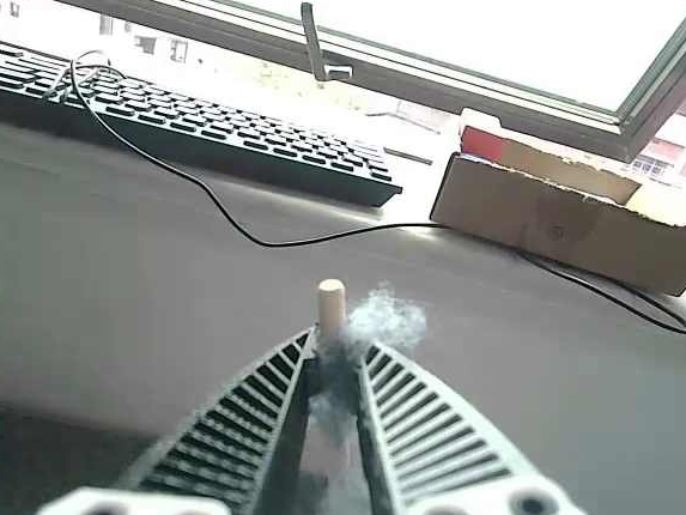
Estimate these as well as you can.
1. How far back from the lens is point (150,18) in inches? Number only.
25.5
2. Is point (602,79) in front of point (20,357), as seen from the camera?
no
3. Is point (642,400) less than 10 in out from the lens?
no
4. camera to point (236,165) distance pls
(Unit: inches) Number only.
13.8
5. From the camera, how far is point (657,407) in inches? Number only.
18.0
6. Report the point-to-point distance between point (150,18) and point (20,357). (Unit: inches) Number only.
16.2
